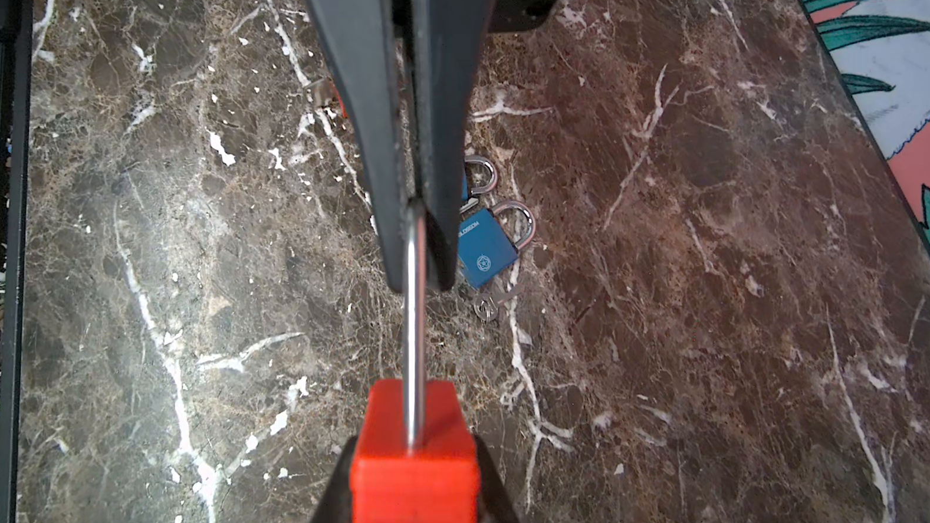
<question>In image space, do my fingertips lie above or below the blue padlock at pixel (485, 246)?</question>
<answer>Below.</answer>
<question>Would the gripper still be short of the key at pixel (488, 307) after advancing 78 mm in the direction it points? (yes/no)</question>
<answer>Yes.</answer>
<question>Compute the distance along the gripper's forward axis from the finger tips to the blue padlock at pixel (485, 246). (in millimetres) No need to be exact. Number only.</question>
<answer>194</answer>
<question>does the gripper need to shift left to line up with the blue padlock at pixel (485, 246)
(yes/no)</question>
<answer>No.</answer>
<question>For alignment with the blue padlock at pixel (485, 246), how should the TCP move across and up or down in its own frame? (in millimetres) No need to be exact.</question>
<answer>59 right and 56 down</answer>
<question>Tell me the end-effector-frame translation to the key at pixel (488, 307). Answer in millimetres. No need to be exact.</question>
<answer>62 right, 95 down and 178 forward</answer>
